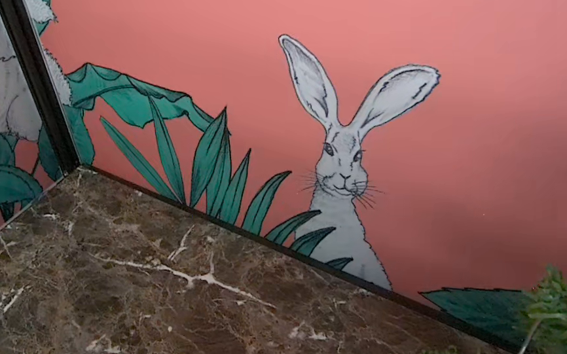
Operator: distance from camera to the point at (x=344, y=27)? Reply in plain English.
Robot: Roughly 0.455 metres from the viewpoint.
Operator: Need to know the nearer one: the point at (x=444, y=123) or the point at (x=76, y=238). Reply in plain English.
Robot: Should be the point at (x=444, y=123).
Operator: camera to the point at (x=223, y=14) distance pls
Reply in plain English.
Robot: Estimated at 0.501 metres.
